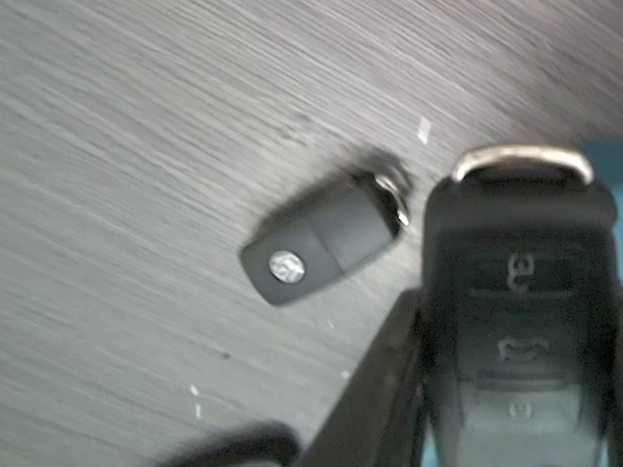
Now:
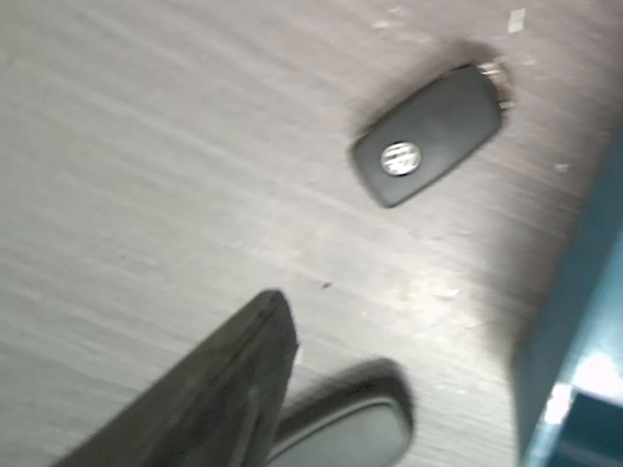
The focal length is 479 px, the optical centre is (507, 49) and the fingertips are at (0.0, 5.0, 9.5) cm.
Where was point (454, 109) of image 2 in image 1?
[346, 223]
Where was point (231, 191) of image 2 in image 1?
[136, 266]
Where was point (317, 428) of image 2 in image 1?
out of view
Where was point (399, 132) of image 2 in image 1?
[289, 243]
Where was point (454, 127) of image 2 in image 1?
[345, 240]
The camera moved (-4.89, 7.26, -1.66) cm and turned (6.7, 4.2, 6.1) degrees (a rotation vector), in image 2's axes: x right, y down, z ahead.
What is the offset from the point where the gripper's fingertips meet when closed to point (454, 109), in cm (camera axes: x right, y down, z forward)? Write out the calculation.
Match in image 1: (346, 223)
Lens distortion: small
Corrected for the turn = (346, 223) rotated by (-6.7, -4.2, -6.1) degrees = (320, 315)
Shift in y = 315 - 109 = 206 px
Pixels from centre = 315 - 49 = 266 px
Depth = (focal length × move down - pixels from centre × move ahead) / shift = (479 × 7.26 - 266 × (-1.66)) / 206 = (3477.54 - (-441.56)) / 206 = 3919.1 / 206 = 19.0 cm
Right of the camera ≈ -2.1 cm
Down from the camera ≈ 2.2 cm
From the fingertips = (right, down, depth) - fingertips = (-2.1, 2.2, 19.0) - (0.0, 5.0, 9.5) = (-2.1, -2.8, 9.5) cm
Between the fingers? no
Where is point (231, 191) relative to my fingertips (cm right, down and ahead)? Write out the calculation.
Match in image 1: (136, 266)
Lens distortion: small
Corrected for the turn = (136, 266) rotated by (-6.7, -4.2, -6.1) degrees = (79, 402)
Shift in y = 402 - 191 = 211 px
Pixels from centre = 402 - 49 = 353 px
Depth = (focal length × move down - pixels from centre × move ahead) / shift = (479 × 7.26 - 353 × (-1.66)) / 211 = (3477.54 - (-585.98)) / 211 = 4063.52 / 211 = 19.3 cm
Right of the camera ≈ -11.2 cm
Down from the camera ≈ 5.4 cm
From the fingertips = (right, down, depth) - fingertips = (-11.2, 5.4, 19.3) - (0.0, 5.0, 9.5) = (-11.2, 0.4, 9.8) cm
Between the fingers? no
